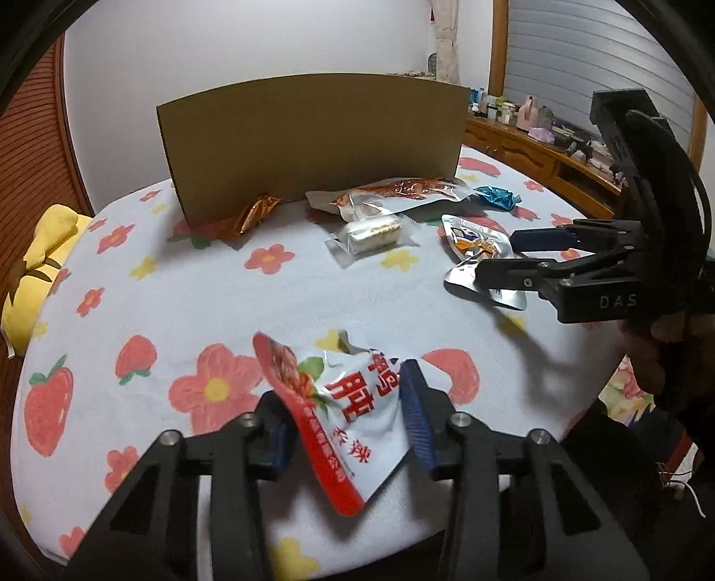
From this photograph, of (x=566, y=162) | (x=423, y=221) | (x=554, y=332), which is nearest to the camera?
(x=554, y=332)

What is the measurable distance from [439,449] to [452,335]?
0.295 ft

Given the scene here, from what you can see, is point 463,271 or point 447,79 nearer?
point 463,271

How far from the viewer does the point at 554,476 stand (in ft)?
0.159

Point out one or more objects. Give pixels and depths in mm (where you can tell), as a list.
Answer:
- crumpled red-and-white snack packet [358, 403]: 95 mm
- yellow cushion [40, 268]

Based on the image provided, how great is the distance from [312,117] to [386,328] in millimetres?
182

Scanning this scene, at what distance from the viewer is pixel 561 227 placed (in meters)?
0.169

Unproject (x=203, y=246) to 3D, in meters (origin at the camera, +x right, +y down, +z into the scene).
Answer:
(-0.127, -0.042, 0.202)

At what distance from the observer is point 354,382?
0.325 feet

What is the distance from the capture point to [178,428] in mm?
101

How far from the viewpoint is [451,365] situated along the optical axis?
134mm

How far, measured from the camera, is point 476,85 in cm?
143.7

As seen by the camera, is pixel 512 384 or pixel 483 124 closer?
pixel 512 384

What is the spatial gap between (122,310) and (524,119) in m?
1.849

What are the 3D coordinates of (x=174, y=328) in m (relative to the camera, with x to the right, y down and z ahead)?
(-0.113, 0.020, 0.143)

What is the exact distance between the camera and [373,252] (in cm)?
19.5

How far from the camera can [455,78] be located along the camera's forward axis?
1.500 metres

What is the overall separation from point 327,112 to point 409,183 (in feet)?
0.335
